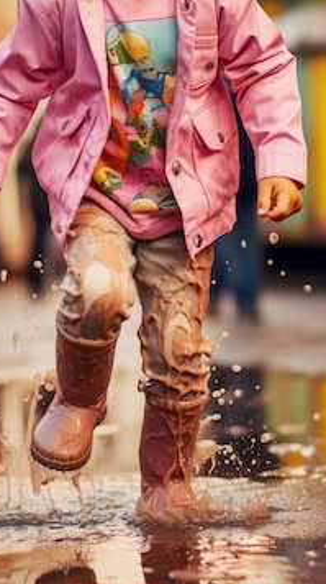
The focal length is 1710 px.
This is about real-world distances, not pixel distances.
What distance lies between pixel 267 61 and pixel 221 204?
0.36m

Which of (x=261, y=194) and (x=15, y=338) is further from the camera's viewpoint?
(x=15, y=338)

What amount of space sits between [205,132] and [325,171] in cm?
2487

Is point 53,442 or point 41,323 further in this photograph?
point 41,323

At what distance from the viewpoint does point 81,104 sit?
4.10 metres

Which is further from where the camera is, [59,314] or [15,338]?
[15,338]

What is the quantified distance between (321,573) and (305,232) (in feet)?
82.2

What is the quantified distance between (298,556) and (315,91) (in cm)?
2546

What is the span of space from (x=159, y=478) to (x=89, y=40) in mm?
1099

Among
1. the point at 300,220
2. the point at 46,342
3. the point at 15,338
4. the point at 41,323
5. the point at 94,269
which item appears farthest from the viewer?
the point at 300,220

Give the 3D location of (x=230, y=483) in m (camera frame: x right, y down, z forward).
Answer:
(0.19, 0.54, 4.85)

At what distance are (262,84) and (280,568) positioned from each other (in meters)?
1.28

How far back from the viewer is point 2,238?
25294mm

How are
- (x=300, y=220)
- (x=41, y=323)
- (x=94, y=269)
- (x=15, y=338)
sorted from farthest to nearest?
(x=300, y=220)
(x=41, y=323)
(x=15, y=338)
(x=94, y=269)

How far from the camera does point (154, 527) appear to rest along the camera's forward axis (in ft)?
13.2

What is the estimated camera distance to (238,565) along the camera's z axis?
11.5 ft

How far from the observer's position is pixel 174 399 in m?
4.18

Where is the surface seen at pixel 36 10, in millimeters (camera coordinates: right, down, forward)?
(-304, -677, 4097)

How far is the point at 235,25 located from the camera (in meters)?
4.11

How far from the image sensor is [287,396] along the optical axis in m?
7.51

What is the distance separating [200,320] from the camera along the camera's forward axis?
420 centimetres

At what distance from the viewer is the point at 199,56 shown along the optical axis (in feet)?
13.2

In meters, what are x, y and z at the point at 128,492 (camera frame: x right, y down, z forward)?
(-0.09, 0.55, 4.68)
